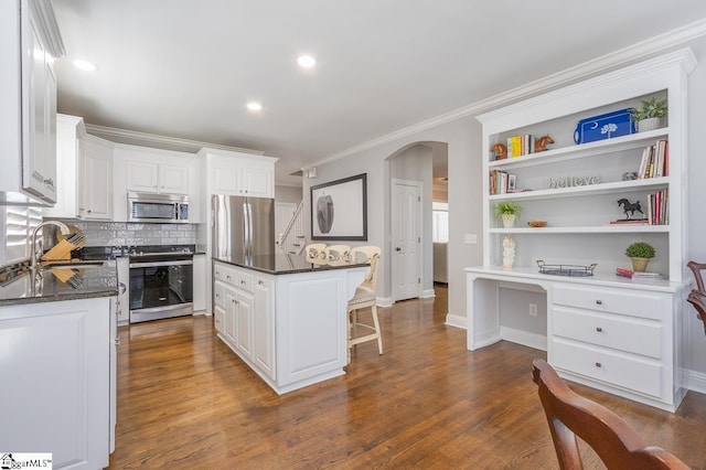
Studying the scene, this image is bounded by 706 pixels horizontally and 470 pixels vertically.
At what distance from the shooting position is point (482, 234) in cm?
383

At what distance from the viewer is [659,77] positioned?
2430 mm

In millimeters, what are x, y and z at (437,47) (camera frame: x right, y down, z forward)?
(673, -1491, 2711)

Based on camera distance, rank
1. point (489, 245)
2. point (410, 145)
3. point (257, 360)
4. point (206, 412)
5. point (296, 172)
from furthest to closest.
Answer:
point (296, 172) > point (410, 145) > point (489, 245) > point (257, 360) > point (206, 412)

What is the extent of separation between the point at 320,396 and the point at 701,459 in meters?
2.13

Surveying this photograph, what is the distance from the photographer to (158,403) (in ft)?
7.66

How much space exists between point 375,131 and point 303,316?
10.7ft

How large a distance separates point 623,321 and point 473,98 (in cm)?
256

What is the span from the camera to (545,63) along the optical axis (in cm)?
297

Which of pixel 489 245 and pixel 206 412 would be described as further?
pixel 489 245

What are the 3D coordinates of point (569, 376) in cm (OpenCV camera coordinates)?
(172, 112, 270)

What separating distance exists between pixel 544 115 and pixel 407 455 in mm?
2915

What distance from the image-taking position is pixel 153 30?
245 cm

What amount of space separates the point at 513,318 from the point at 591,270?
3.40 ft

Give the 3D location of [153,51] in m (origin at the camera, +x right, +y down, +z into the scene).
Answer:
(-1.59, -1.47, 2.72)

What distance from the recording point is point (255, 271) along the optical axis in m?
2.71

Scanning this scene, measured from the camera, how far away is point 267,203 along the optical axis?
5.37 m

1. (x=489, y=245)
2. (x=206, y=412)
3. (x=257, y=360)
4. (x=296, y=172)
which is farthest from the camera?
(x=296, y=172)

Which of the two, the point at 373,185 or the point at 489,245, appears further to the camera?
the point at 373,185

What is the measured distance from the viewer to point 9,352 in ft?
4.54

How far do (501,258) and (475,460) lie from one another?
2.24 metres

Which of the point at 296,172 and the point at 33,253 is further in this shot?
the point at 296,172

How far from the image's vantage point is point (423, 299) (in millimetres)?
5773
